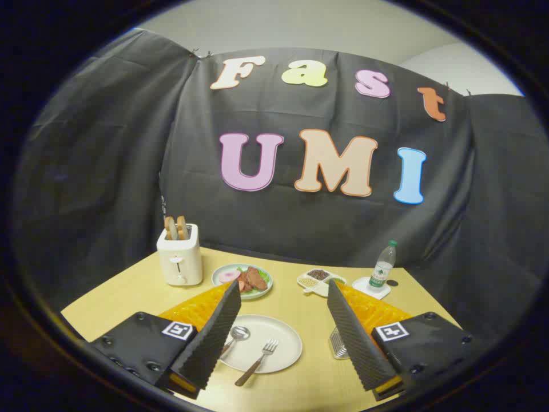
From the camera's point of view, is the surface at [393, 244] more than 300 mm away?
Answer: yes
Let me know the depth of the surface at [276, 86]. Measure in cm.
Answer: ~73.9 cm
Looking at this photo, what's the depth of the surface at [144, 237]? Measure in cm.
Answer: ~87.9 cm
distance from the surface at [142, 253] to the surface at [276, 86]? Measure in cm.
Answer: ~125.6 cm
